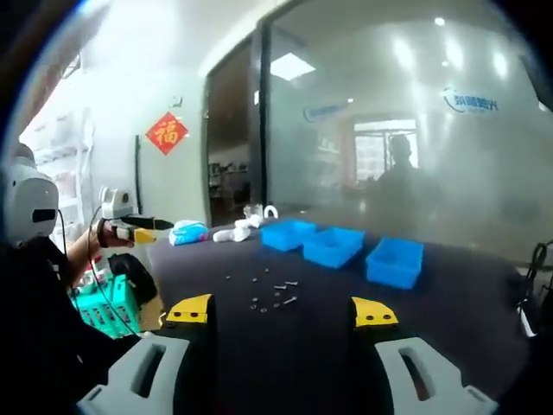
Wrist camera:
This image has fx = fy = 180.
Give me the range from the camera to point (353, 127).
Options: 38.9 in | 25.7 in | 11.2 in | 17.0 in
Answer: 25.7 in
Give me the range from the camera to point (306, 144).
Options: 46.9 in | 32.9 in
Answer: 32.9 in
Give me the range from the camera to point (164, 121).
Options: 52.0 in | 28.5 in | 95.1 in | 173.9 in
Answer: 52.0 in
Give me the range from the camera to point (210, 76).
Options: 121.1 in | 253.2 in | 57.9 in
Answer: 57.9 in
